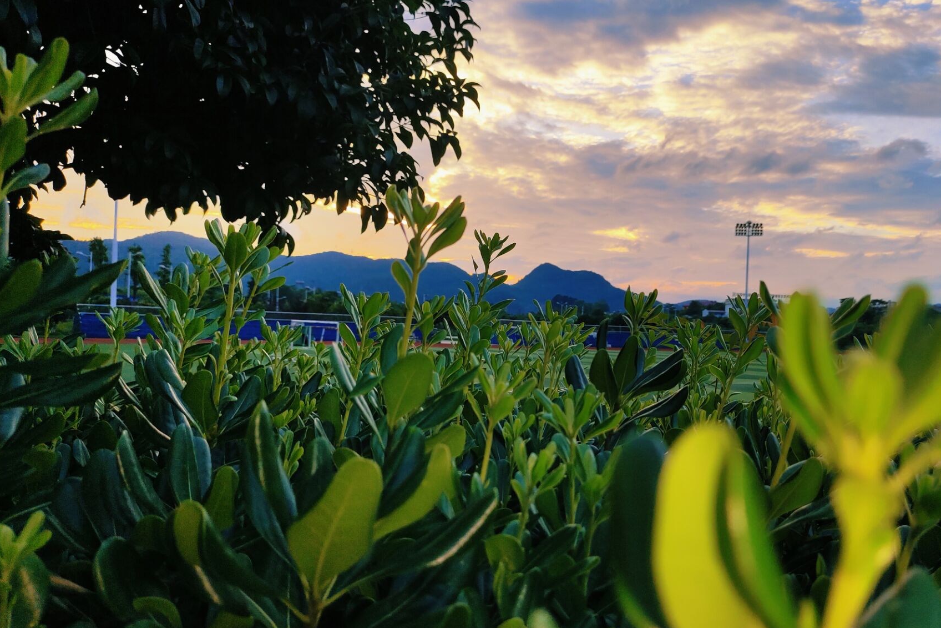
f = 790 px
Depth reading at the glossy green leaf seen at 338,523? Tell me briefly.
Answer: Around 12.8 inches.
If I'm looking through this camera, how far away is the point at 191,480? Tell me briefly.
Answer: The depth is 13.7 inches.
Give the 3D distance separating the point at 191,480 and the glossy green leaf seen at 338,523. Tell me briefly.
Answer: The distance is about 3.0 inches.
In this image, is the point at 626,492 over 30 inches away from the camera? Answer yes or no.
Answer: no
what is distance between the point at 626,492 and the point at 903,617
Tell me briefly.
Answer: Around 4.8 inches.
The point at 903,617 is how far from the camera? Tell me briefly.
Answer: About 12.6 inches.
